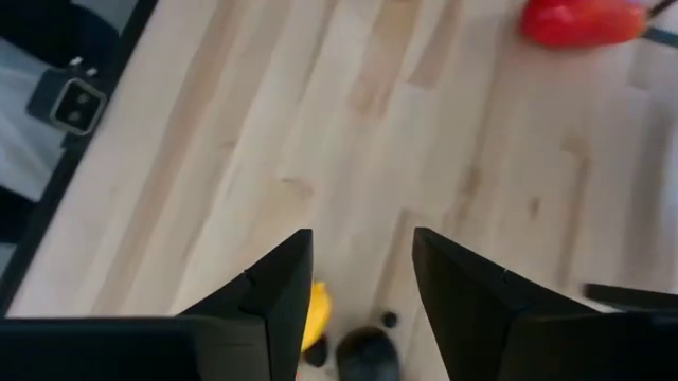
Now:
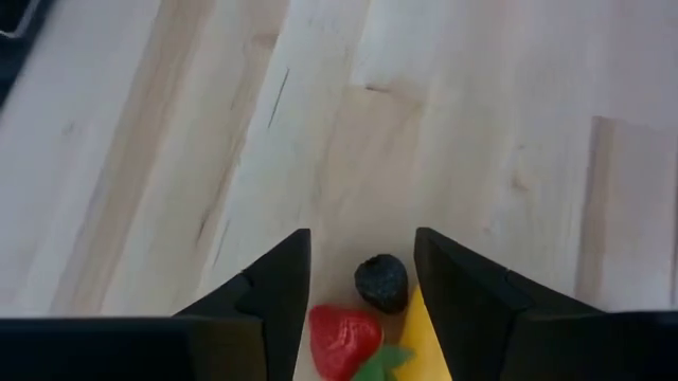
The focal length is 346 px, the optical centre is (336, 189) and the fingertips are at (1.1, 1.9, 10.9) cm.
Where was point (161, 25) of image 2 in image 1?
[170, 130]
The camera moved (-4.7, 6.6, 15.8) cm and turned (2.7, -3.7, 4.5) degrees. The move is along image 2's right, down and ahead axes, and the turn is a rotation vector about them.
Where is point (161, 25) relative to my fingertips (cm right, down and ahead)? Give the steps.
In image 1: (170, 130)
Lens distortion: small
Without the rotation = (170, 130) rotated by (-2.7, 3.7, -4.5) degrees = (194, 160)
Shift in y = 160 - 25 = 135 px
Pixels from centre = 160 - 189 = -29 px
Depth = (focal length * move down - pixels from centre * move ahead) / shift = (346 * 6.6 - (-29) * 15.8) / 135 = (2283.6 - (-458.2)) / 135 = 2741.8 / 135 = 20.3 cm
Right of the camera ~ -10.4 cm
Down from the camera ~ -9.7 cm
Offset = (right, down, depth) - fingertips = (-10.4, -9.7, 20.3) - (1.1, 1.9, 10.9) = (-11.5, -11.6, 9.4) cm
Would the fingertips close on that exact spot? no
